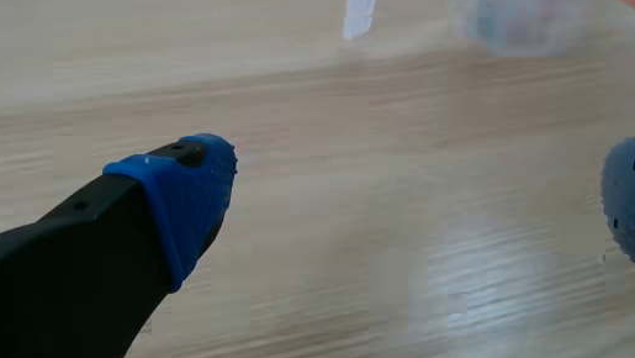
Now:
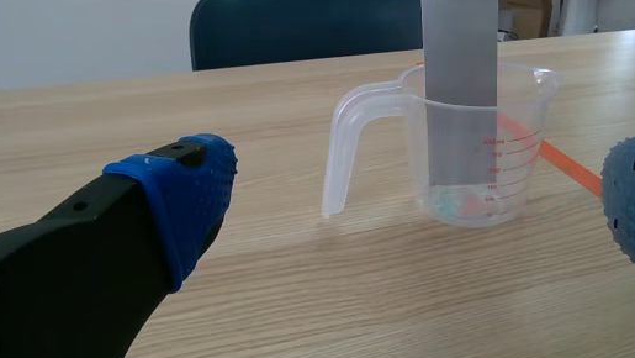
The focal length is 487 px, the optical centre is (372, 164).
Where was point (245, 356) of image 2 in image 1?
[254, 177]
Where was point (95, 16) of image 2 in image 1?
out of view
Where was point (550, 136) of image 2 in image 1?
out of view
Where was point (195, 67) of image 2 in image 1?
out of view
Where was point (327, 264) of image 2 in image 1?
[349, 91]
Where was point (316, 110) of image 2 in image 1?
out of view
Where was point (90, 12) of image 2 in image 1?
out of view
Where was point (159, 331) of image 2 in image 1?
hidden
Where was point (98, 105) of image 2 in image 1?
out of view
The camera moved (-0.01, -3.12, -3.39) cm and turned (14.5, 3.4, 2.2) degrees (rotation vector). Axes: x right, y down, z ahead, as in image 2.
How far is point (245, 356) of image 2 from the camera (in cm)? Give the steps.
Match in image 1: (254, 177)
Lens distortion: small
Corrected for the turn = (254, 177) rotated by (-14.5, -3.4, -2.2) degrees = (220, 311)
Parallax in y = 311 - 356 = -45 px
Pixels from centre = 311 - 164 = 147 px
Depth = (focal length · move down - pixels from centre · move ahead) / parallax = (487 · (-3.12) - 147 · (-3.39)) / (-45) = (-1519.44 - (-498.33)) / (-45) = -1021.11 / (-45) = 22.7 cm
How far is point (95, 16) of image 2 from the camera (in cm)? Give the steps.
Match in image 1: out of view, so can't triangulate
Depth by eye ≈ 136.5 cm
